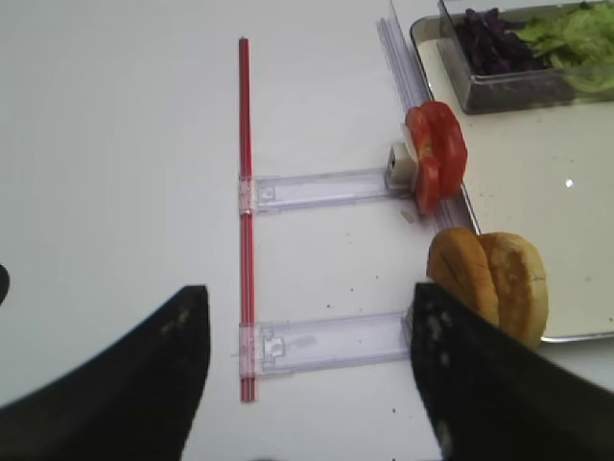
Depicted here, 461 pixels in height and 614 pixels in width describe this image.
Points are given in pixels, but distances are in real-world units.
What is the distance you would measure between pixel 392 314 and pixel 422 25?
0.328 m

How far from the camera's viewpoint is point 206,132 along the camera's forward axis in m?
0.467

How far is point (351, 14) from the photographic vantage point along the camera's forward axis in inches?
22.13

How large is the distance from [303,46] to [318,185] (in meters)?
0.196

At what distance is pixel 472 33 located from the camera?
49.1cm

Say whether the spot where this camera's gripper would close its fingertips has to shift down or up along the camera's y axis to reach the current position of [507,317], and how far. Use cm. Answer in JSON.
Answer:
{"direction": "down", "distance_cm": 4.0}

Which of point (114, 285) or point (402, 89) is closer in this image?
point (114, 285)

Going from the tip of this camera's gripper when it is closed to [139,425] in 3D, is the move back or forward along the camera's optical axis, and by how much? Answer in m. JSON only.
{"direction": "back", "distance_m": 0.046}

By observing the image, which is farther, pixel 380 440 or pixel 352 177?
pixel 352 177

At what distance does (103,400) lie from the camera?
0.222 ft

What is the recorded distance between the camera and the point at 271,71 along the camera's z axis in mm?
513

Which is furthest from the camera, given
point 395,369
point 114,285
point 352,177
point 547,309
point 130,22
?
point 130,22

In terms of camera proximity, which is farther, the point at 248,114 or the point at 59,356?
the point at 248,114

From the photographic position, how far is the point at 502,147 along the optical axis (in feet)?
1.435

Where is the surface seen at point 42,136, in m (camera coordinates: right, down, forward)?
(-0.265, -0.071, 0.473)

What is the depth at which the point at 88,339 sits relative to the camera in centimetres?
35.5

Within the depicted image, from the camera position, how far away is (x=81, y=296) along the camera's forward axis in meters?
0.374

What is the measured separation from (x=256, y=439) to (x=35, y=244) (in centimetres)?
24.8

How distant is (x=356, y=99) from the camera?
484 mm

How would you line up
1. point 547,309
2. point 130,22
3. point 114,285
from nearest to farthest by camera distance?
1. point 547,309
2. point 114,285
3. point 130,22

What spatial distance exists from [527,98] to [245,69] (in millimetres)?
289

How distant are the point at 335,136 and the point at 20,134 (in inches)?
12.42

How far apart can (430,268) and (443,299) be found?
0.784 ft

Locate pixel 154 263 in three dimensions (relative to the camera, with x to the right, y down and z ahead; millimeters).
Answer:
(-126, 46, 388)

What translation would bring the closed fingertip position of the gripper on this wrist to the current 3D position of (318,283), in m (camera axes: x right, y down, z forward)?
(0.008, 0.032, 0.251)

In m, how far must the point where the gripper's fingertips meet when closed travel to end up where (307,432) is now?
0.228

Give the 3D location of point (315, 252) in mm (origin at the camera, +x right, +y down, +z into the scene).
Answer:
(6, 36, 388)
